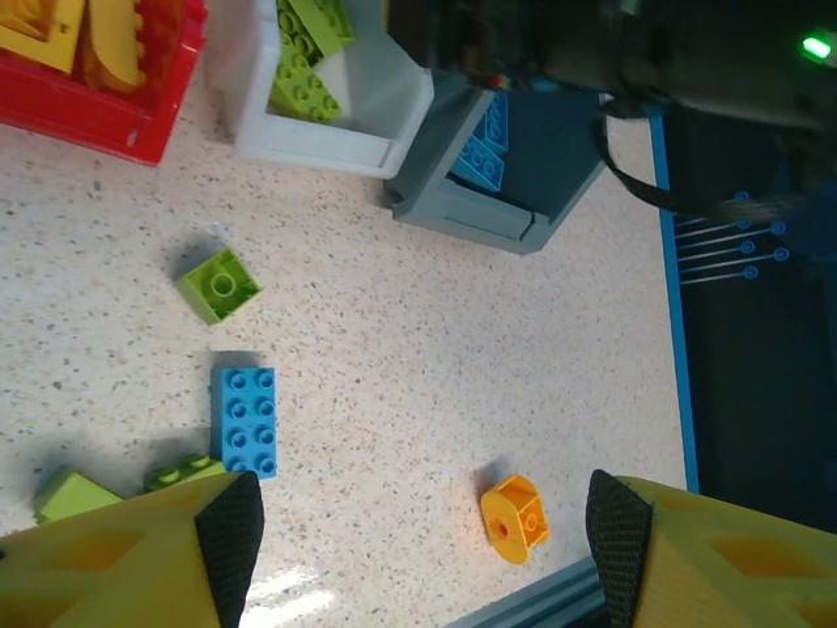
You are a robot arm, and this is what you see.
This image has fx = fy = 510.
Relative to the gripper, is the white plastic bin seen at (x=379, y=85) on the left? Yes.
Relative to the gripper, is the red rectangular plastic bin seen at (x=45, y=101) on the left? Yes.
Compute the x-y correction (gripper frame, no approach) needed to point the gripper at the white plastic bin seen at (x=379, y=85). 3.5 centimetres to the left; 5.3 centimetres up.
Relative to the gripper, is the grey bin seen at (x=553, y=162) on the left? No.
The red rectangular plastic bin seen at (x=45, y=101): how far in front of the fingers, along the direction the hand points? 17.1 centimetres.
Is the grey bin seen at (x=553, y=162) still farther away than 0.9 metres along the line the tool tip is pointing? No.
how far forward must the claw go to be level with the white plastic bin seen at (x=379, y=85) 32.7 centimetres.
